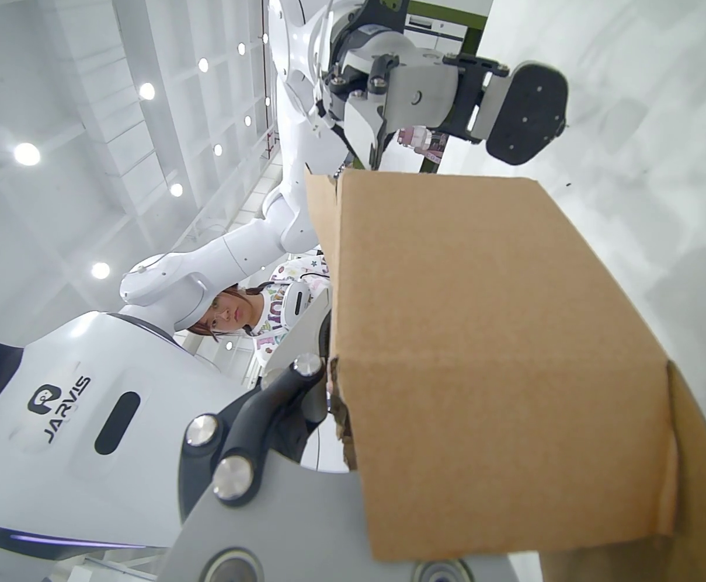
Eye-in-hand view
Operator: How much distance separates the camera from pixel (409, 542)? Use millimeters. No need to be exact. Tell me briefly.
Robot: Approximately 51 mm.
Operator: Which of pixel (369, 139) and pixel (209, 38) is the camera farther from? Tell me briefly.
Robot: Probably pixel (209, 38).
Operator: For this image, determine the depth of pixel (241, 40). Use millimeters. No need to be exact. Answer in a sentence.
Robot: That's 5059 mm.
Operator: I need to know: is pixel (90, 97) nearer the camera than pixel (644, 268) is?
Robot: no
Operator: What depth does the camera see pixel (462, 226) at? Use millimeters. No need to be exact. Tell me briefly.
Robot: 89 mm, roughly.
